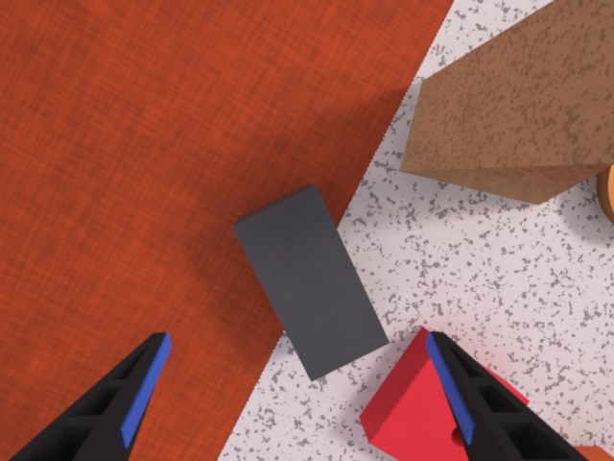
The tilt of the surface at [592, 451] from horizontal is 90 degrees.
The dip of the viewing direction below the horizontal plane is 81 degrees.
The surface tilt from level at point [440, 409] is 0 degrees.
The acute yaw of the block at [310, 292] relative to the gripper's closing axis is 64 degrees.
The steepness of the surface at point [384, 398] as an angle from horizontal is 90 degrees.
